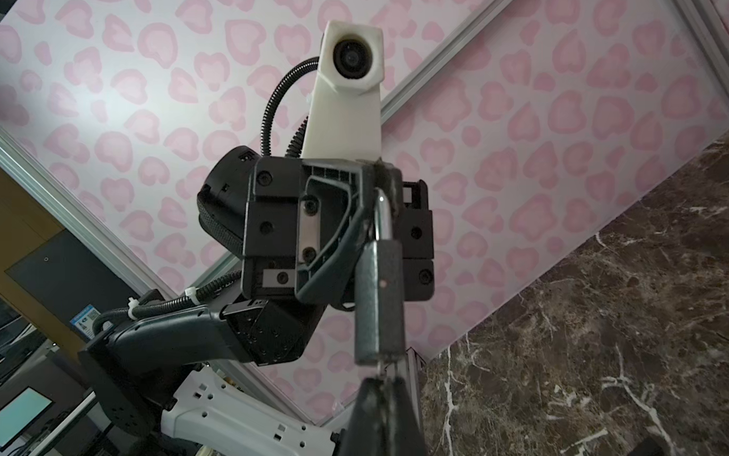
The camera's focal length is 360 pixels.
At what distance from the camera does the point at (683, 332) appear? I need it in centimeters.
Close to 39.0 centimeters.
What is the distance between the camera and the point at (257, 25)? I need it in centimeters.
That's 59.5 centimeters.
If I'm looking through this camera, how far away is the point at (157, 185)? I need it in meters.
0.694 meters.
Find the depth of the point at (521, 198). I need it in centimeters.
Roughly 65.9 centimeters.
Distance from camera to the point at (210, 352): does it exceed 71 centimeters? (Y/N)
N.
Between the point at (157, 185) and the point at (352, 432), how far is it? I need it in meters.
About 0.742 meters.
